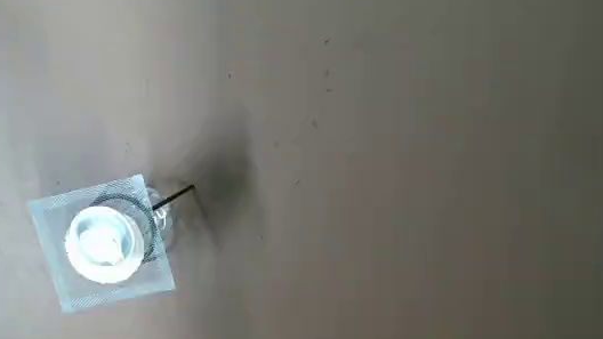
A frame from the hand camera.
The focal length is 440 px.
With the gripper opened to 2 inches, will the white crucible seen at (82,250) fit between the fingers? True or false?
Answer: False.
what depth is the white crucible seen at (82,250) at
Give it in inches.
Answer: The distance from the camera to the white crucible seen at (82,250) is 18 inches.
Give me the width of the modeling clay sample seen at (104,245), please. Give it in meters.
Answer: The modeling clay sample seen at (104,245) has a width of 0.08 meters.
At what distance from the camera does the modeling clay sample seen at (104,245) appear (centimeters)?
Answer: The distance between the lens and the modeling clay sample seen at (104,245) is 46 centimeters.
